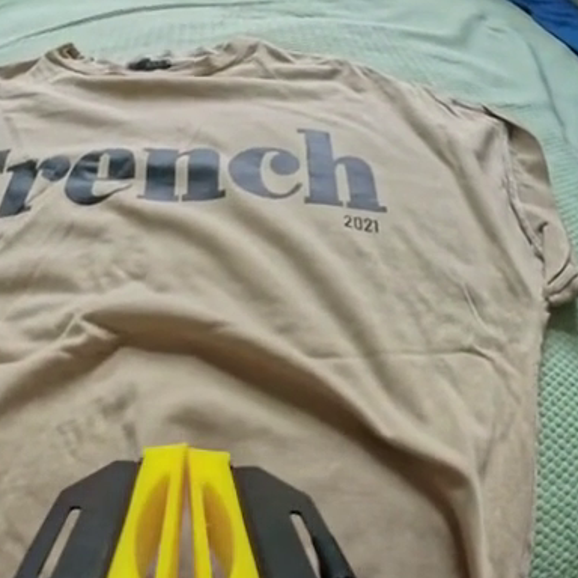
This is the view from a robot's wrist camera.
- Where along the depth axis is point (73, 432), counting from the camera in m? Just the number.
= 0.190
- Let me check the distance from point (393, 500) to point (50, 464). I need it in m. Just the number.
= 0.182
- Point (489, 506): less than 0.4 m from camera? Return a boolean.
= True
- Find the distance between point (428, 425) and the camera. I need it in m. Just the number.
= 0.221
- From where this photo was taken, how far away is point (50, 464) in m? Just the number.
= 0.178
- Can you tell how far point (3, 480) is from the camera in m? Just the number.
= 0.168
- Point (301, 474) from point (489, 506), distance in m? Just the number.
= 0.109
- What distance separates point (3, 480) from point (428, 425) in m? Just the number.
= 0.235
